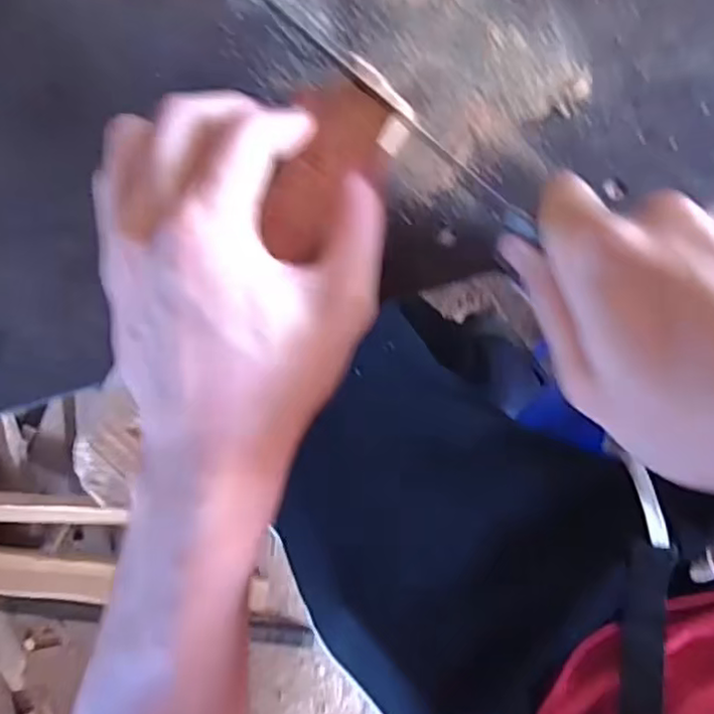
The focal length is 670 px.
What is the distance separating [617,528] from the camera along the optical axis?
1.276 feet

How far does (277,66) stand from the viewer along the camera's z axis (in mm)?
285

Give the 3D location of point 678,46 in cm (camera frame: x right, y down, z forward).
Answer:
(12.4, -11.9, 24.3)

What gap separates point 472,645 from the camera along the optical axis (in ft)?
1.305

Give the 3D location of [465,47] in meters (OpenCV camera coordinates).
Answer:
(0.045, -0.126, 0.265)

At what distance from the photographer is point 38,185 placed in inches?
12.63

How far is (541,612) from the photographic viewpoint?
1.297 ft

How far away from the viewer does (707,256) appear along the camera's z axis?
0.610 ft

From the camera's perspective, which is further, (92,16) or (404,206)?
(92,16)

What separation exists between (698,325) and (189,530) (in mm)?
181

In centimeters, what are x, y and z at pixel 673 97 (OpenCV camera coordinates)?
(12.3, -10.1, 24.5)

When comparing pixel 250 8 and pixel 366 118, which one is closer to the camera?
pixel 366 118

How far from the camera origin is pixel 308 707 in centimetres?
107.4

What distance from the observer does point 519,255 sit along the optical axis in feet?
0.767

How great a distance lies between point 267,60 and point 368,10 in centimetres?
4.7

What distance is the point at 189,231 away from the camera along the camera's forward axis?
0.215 m

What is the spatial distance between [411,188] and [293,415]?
0.105 m

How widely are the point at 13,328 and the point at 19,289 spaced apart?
19 mm

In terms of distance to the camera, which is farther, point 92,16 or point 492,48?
point 92,16

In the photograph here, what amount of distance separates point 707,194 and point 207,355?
0.193m

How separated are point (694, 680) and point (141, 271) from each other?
359mm
